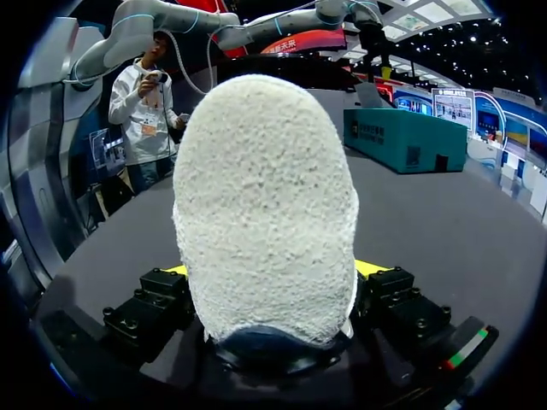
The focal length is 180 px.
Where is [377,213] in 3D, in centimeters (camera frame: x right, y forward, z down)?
(12.7, 20.6, 2.2)

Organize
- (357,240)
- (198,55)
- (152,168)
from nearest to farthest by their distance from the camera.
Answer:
(357,240)
(152,168)
(198,55)

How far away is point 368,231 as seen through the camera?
0.176 m

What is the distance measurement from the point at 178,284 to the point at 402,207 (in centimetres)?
26.7

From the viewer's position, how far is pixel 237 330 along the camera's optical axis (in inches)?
1.83

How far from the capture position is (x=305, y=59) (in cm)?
201.0

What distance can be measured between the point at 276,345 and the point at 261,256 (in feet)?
0.102

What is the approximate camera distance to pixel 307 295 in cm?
4.8

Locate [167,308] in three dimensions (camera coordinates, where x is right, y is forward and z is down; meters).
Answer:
(-0.043, 0.051, 0.044)

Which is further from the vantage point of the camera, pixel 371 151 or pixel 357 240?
pixel 371 151

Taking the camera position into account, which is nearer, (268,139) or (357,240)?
(268,139)

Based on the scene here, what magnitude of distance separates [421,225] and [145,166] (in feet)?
3.849

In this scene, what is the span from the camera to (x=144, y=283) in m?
0.061

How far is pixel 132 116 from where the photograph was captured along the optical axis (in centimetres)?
70.7

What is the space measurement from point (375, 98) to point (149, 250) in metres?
0.900

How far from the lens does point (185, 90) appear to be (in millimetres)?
2128

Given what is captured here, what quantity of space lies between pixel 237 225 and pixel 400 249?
0.551 ft

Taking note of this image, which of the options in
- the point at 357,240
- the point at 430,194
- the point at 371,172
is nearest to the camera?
the point at 357,240

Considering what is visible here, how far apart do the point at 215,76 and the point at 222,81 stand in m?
0.141

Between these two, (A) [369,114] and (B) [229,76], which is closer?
(A) [369,114]

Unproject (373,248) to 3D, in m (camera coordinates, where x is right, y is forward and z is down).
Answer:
(0.093, 0.153, 0.050)

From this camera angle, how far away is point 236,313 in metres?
0.048

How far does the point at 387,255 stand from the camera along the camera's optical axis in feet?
0.458
